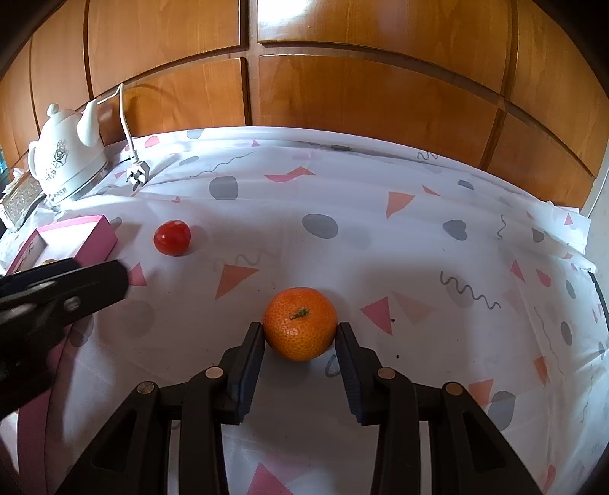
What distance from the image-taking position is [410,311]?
0.148 meters

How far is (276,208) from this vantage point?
20.4 centimetres

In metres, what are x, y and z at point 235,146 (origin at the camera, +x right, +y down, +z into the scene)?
(-0.094, -0.175, 0.303)

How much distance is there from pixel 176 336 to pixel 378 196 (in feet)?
0.643

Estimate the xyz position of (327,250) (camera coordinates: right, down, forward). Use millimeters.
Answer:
(22, -12, 179)

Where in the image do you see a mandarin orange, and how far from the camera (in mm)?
(301, 324), 107 mm

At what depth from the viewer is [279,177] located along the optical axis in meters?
0.203

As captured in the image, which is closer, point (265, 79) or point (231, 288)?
point (231, 288)

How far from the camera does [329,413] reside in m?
0.105

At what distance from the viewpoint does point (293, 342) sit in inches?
4.17

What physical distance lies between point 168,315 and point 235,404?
0.098 m

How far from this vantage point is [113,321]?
0.413 feet

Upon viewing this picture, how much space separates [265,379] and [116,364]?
0.100m

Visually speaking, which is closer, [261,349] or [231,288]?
[261,349]

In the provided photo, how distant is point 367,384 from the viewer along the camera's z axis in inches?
2.82

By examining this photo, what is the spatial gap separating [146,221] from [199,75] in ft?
0.849

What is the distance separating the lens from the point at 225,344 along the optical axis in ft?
0.423
